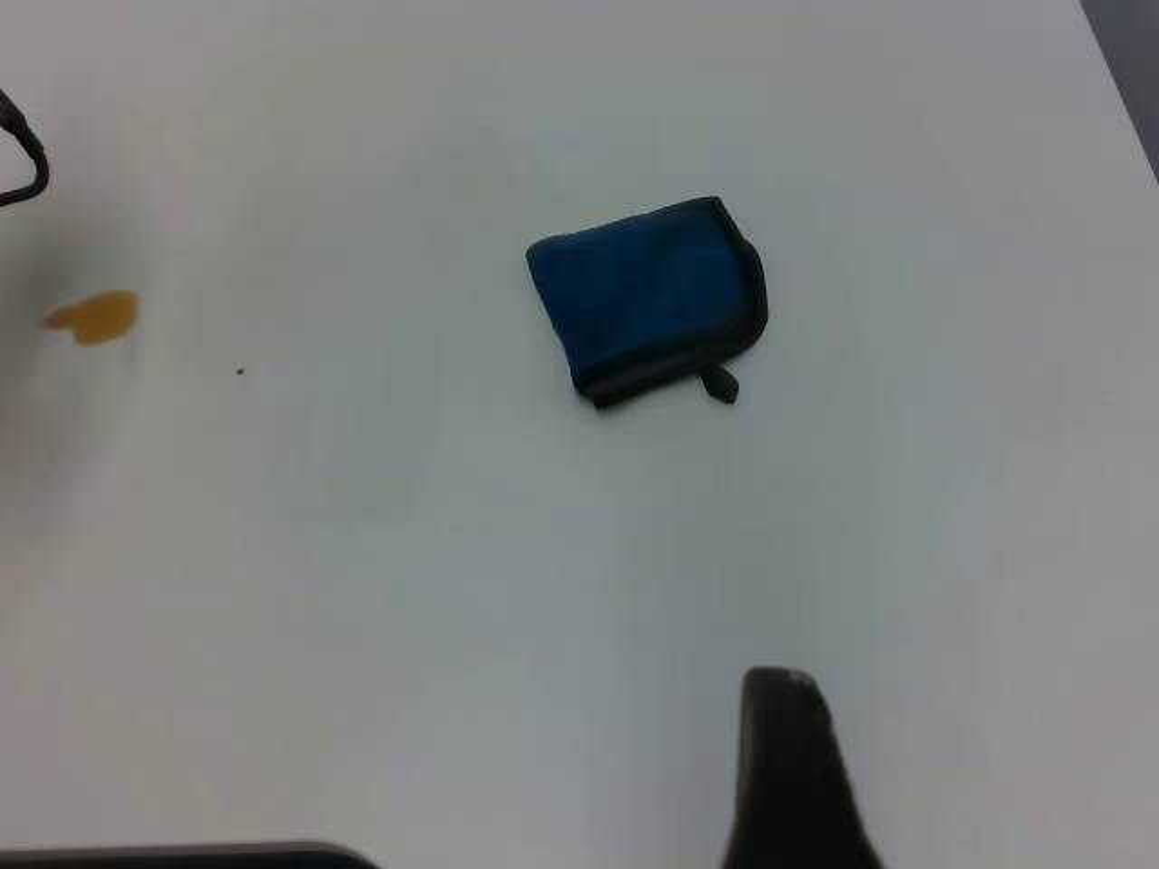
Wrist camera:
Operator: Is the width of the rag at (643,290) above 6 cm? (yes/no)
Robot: yes
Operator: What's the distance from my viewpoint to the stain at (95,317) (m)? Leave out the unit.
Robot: 0.605
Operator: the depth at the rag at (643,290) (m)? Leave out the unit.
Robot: 0.574
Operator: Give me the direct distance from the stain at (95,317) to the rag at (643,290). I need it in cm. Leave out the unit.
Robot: 29.9
